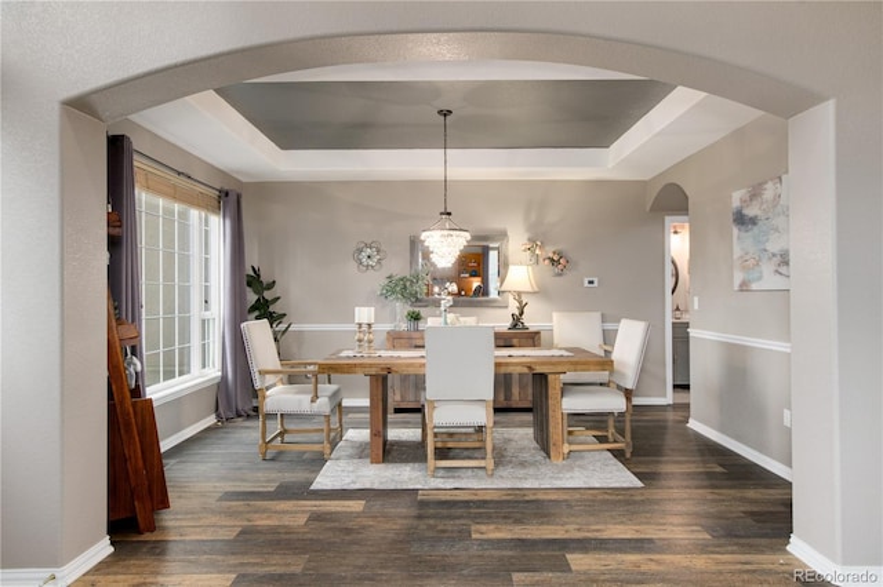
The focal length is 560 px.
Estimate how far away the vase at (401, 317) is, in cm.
605.1
